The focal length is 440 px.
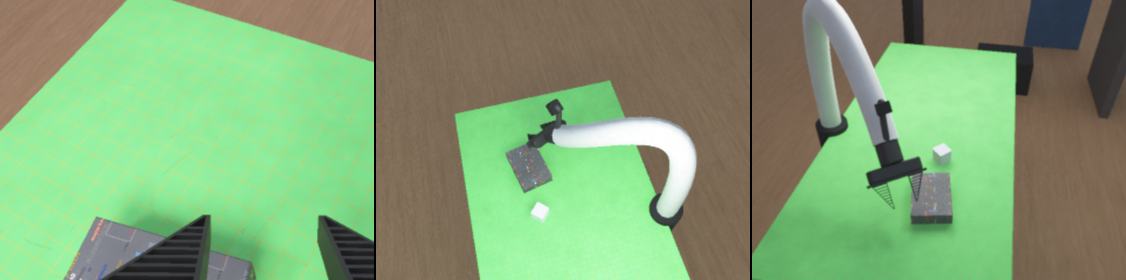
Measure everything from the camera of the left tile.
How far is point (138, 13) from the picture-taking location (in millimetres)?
382

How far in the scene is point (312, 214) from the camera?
10.03 inches

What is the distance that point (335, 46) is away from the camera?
145.6cm

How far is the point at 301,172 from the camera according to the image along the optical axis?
0.27m

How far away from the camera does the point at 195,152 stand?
29.4 centimetres
